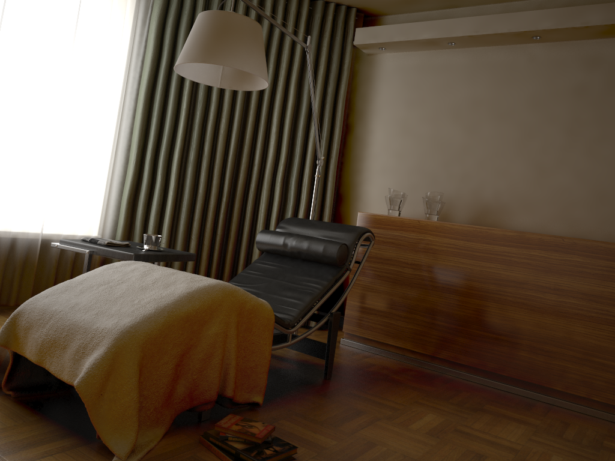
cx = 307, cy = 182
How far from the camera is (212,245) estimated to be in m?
3.92

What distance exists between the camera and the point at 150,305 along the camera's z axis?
185cm

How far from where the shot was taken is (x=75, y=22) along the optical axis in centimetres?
340

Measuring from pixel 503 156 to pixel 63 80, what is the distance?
9.53ft

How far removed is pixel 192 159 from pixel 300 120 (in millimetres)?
853

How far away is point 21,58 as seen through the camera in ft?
10.3

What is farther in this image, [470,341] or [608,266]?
[470,341]

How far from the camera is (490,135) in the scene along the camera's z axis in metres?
3.62

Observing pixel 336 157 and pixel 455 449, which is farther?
pixel 336 157

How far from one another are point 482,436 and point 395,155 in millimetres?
2179

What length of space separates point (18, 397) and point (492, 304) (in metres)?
2.39

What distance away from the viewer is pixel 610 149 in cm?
321

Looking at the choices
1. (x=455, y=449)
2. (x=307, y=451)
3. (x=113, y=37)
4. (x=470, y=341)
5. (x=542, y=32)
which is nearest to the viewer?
(x=307, y=451)

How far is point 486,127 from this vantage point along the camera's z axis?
12.0 ft

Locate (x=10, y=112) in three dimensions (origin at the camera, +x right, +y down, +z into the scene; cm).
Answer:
(-174, -41, 310)

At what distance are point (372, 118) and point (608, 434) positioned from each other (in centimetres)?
253

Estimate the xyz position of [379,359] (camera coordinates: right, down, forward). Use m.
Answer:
(0.45, 1.10, 3.29)

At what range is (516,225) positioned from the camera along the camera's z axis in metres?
3.46

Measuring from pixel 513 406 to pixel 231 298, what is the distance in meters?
1.64

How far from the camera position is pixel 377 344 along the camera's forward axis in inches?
135

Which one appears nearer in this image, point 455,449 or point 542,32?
point 455,449

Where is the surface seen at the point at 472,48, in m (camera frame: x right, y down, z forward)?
(1.17, -0.96, 3.78)

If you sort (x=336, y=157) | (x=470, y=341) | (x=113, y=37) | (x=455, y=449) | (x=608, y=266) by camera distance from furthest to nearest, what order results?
1. (x=336, y=157)
2. (x=113, y=37)
3. (x=470, y=341)
4. (x=608, y=266)
5. (x=455, y=449)
